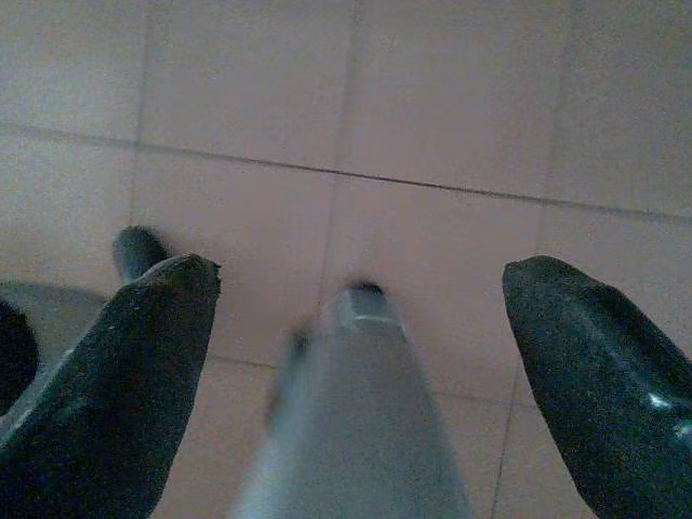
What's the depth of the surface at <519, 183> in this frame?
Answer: Measured from the camera, the surface at <519, 183> is 59 cm away.
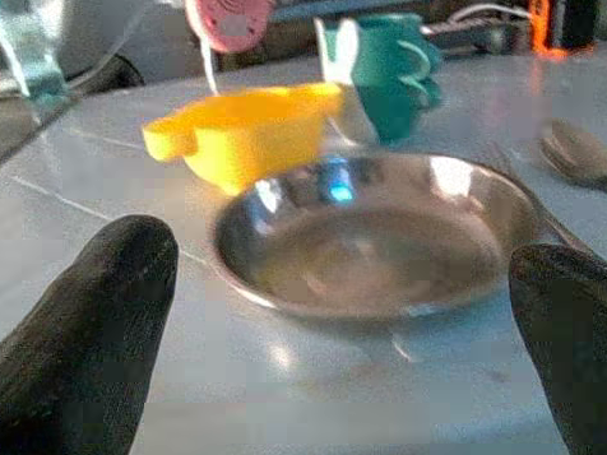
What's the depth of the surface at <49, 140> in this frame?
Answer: Measured from the camera, the surface at <49, 140> is 58 cm away.
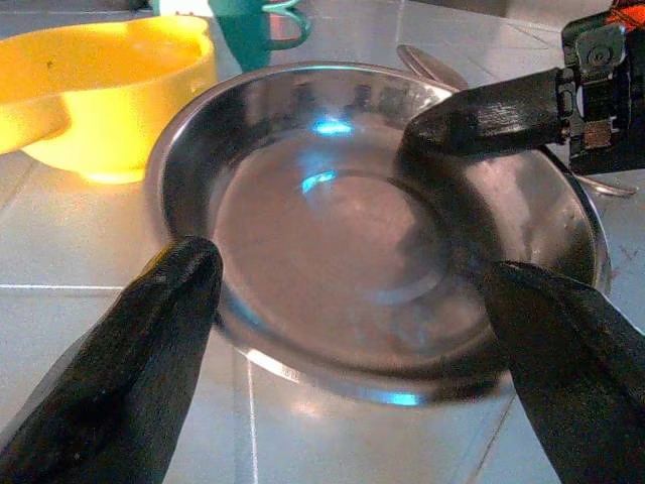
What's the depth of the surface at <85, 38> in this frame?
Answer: Measured from the camera, the surface at <85, 38> is 22 cm away.
